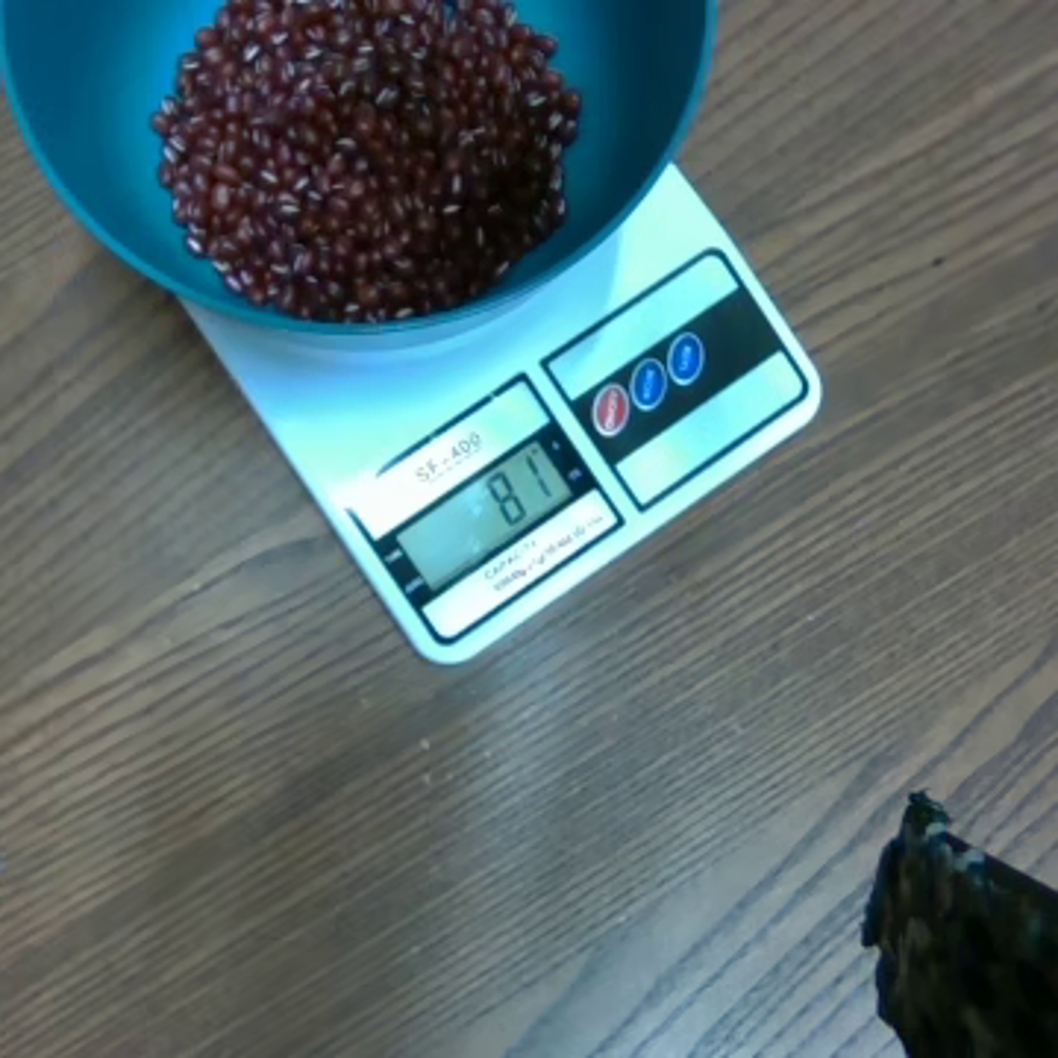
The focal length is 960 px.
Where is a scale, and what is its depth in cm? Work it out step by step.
Pixel: (504, 439)
Opposite edges: (313, 493), (719, 223)
Size in the image = sqrt((719 - 313)**2 + (493 - 223)**2) = 488 px
True size ~ 15.2 cm
Distance from the camera = focal length * true size / size in the image = 960 * 15.2 / 488 = 29.9 cm
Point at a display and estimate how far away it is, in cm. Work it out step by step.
Pixel: (518, 495)
Opposite edges: (412, 563), (556, 467)
Size in the image = sqrt((556 - 412)**2 + (563 - 467)**2) = 173 px
True size ~ 5.3 cm
Distance from the camera = focal length * true size / size in the image = 960 * 5.3 / 173 = 29.4 cm
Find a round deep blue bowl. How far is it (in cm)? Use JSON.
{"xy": [92, 54], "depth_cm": 25.2}
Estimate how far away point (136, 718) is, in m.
0.297
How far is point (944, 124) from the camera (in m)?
0.326
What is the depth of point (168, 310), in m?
0.314
